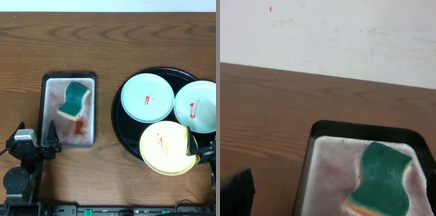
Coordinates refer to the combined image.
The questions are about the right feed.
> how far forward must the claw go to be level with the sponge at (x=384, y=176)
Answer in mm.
About 132 mm
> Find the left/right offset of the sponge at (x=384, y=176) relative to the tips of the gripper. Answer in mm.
Right: 58 mm
